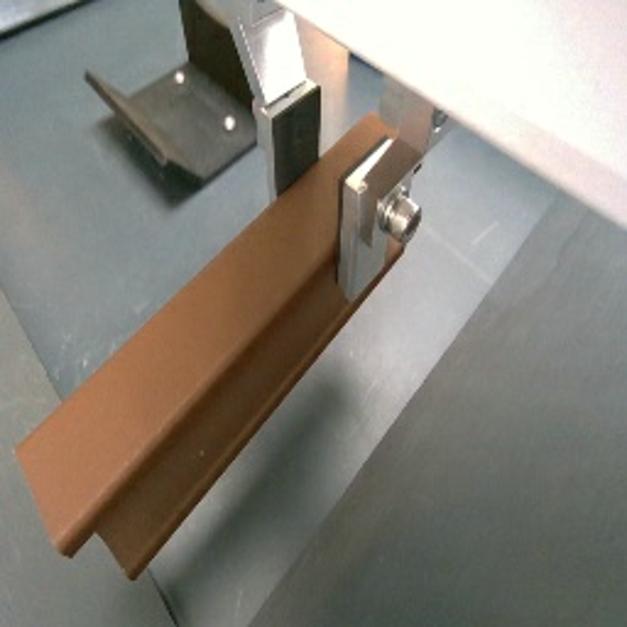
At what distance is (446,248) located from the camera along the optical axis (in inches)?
11.30

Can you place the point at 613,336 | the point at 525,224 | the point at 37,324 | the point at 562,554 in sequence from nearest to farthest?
the point at 562,554
the point at 613,336
the point at 37,324
the point at 525,224

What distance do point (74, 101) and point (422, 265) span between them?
0.342 meters

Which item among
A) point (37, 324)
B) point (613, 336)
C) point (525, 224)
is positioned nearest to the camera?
point (613, 336)

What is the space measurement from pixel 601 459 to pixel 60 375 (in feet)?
0.913

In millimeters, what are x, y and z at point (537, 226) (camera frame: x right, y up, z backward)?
(174, 49, -286)

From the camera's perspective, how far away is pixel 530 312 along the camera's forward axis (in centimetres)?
21.5

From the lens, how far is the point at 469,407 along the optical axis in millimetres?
190

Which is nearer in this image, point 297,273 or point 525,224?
point 297,273

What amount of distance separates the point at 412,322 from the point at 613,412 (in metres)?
0.127

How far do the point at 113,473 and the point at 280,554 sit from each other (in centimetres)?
11.8

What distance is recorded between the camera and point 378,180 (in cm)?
10.6

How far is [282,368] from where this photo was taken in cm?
14.0

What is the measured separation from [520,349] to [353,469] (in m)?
0.101

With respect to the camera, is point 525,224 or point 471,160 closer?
point 525,224

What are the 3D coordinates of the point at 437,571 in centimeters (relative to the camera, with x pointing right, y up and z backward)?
(4.8, -7.1, -13.8)

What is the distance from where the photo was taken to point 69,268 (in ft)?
0.902

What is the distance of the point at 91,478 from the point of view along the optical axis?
10.1cm

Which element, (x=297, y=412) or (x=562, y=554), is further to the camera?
(x=297, y=412)

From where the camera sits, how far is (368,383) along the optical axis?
9.37 inches

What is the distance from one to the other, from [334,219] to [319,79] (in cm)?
29.2

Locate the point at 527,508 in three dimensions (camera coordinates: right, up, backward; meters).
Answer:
(0.079, -0.052, -0.135)

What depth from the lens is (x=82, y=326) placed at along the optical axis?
254 mm
